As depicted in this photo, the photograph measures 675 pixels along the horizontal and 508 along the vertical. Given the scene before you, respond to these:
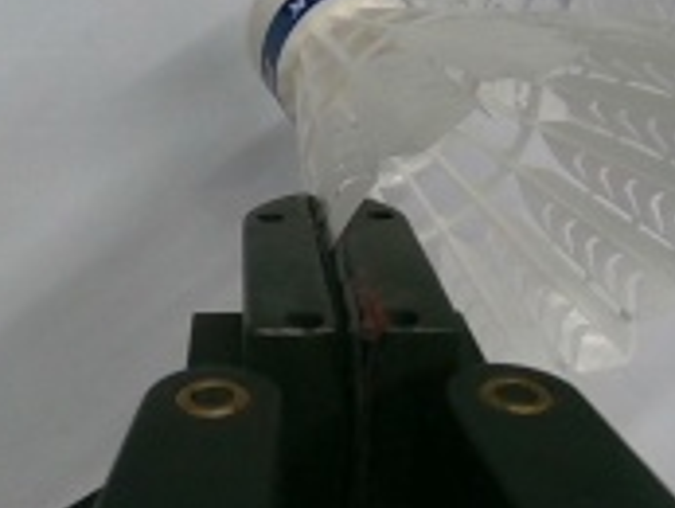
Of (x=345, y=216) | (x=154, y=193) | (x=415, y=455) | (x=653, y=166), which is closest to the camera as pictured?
(x=415, y=455)

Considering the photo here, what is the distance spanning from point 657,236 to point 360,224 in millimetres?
55

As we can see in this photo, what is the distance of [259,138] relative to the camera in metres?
0.17

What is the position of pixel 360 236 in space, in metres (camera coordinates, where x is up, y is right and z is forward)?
(0.002, 0.003, 0.110)

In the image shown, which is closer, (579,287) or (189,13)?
(579,287)

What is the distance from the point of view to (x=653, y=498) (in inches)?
2.63

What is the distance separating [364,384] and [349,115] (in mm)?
48

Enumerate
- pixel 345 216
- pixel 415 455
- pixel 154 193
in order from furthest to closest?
pixel 154 193 > pixel 345 216 > pixel 415 455

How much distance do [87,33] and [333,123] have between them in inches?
2.84

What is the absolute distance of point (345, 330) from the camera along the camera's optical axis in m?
0.09

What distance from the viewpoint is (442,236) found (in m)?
0.14

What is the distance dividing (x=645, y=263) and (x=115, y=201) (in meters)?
0.10

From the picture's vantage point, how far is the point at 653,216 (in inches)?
5.55

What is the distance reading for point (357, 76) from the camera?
12.5 cm

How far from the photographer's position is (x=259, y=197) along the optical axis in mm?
167

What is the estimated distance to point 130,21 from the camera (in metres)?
0.17

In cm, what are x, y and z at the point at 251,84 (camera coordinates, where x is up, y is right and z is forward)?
(3.4, -1.8, 17.4)

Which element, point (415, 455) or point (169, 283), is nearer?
point (415, 455)

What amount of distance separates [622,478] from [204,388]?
0.124 feet

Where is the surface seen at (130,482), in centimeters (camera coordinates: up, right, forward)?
(-1.8, -1.7, 6.6)

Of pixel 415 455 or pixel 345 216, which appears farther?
pixel 345 216

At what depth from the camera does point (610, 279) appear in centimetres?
14.4
